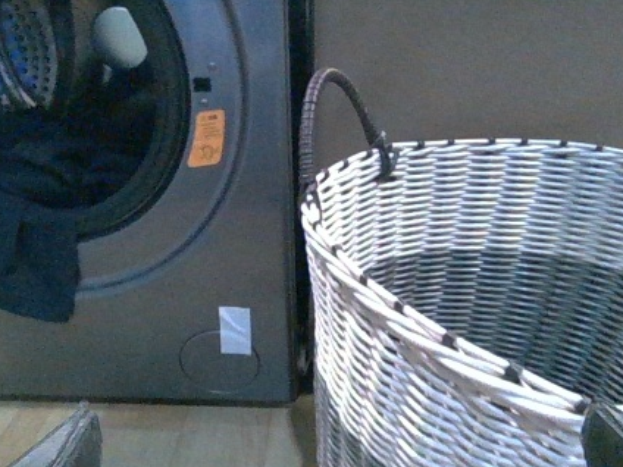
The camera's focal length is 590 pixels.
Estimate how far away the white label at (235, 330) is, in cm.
70.3
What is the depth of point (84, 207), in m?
0.671
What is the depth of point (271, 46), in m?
0.515
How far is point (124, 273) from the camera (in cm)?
67.3
